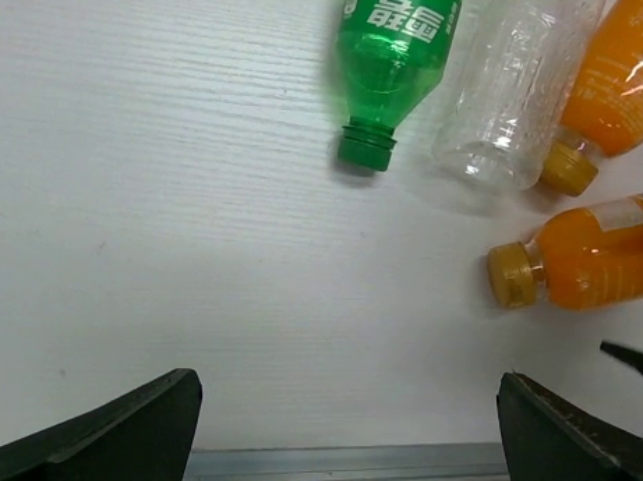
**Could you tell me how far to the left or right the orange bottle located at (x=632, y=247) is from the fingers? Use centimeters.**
15.4 centimeters to the right

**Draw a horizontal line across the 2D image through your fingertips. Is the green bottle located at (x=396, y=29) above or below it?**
above

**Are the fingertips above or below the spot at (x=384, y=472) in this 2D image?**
above

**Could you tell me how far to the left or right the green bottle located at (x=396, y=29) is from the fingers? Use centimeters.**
1.9 centimeters to the right

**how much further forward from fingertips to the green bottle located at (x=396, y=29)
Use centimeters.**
19.8 centimeters

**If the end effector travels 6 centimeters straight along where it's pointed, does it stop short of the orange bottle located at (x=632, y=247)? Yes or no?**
yes

